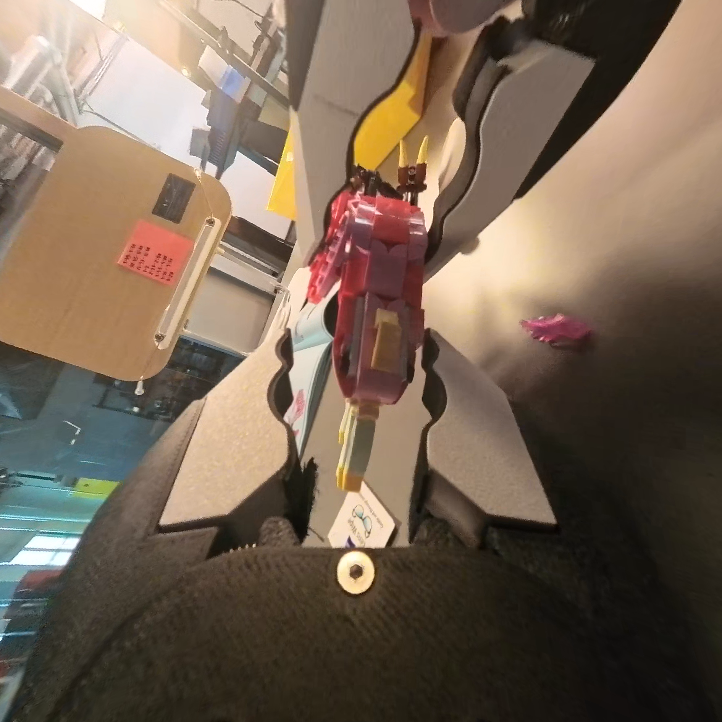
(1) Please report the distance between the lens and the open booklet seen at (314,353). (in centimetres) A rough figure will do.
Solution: 36 cm
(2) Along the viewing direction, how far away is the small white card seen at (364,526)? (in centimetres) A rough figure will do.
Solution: 19 cm
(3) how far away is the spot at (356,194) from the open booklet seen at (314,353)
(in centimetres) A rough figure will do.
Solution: 21 cm
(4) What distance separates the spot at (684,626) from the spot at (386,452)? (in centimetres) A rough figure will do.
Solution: 14 cm
